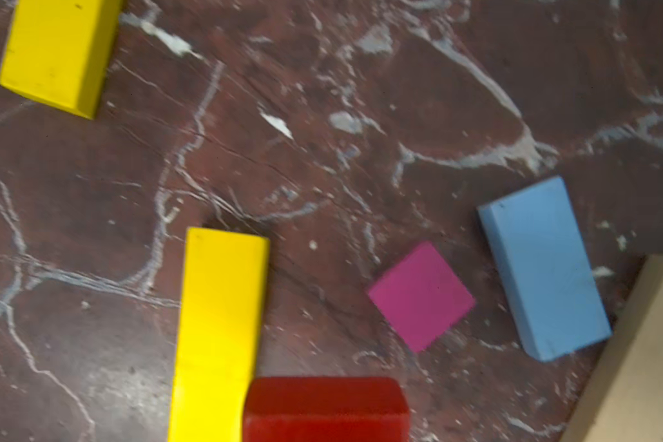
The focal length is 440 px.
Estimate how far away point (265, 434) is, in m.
0.073
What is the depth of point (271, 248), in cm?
17.9
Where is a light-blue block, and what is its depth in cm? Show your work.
Location: (531, 230)
Edges: (519, 191), (571, 351)
Size in pixels = √((571 − 519)² + (351 − 191)²) = 168 px
Actual size ≈ 6.0 cm
Depth = focal length × actual size ÷ size in pixels = 440 × 6.0 ÷ 168 = 15.7 cm
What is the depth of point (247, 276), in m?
0.165
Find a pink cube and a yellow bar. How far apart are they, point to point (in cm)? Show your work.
Pink cube: pixel (420, 295), depth ≈ 16.5 cm
Yellow bar: pixel (227, 258), depth ≈ 16.4 cm
Gap across the image ≈ 7.4 cm
Depth gap = 16.5 − 16.4 = 0.1 cm
Total distance = √(gap across the image² + depth gap²) = √(7.4² + 0.1²) = 7.4 cm
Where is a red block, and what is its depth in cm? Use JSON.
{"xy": [325, 429], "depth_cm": 7.3}
